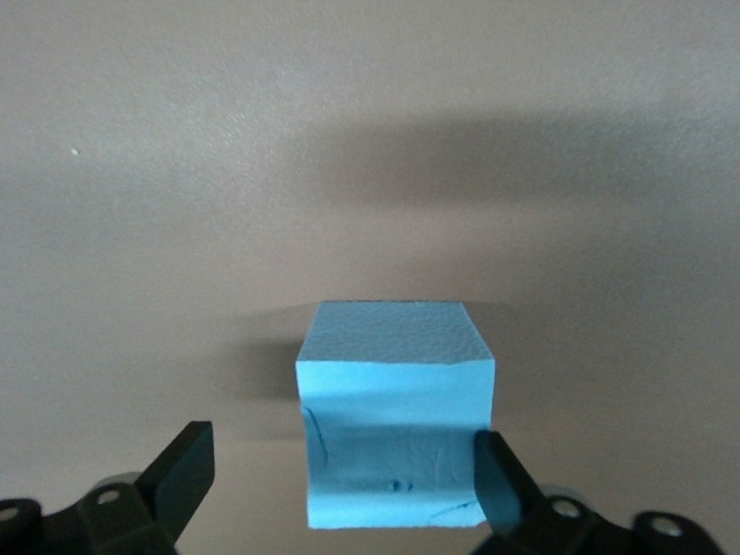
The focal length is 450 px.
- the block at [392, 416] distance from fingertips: 3.5 cm
